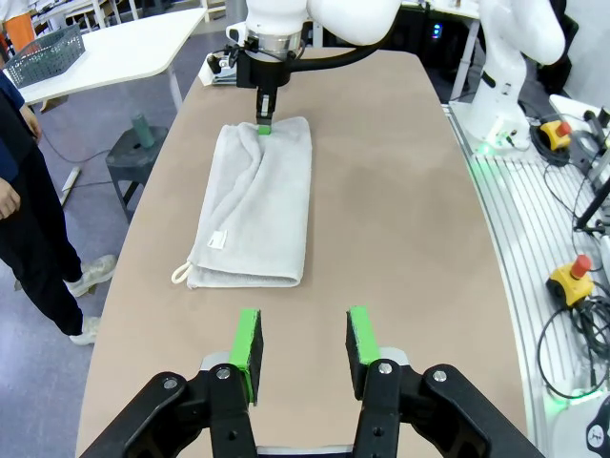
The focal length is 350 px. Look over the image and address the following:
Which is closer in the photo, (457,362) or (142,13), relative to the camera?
(457,362)

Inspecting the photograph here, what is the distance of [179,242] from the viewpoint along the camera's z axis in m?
0.515

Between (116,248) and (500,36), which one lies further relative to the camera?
(116,248)

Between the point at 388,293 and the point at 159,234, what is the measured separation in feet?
1.190

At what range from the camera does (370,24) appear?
0.421 metres

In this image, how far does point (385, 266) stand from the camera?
48.4 centimetres

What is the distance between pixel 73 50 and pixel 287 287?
4.410ft

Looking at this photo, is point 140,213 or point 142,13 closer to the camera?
point 140,213

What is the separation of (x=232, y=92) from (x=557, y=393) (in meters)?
0.929

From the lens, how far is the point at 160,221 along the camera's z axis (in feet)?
1.769

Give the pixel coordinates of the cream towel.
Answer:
(258, 205)

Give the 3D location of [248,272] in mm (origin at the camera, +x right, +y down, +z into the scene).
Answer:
(-78, 53, 477)

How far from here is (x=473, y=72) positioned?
233.1 centimetres

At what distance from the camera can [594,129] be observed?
797mm

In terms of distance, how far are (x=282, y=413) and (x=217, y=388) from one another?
12.80 inches

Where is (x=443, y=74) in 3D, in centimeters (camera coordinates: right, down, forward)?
(112.8, -129.3, 244.8)

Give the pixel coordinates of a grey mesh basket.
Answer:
(42, 54)

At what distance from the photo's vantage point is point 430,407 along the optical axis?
0.307ft

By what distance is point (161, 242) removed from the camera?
51.6cm
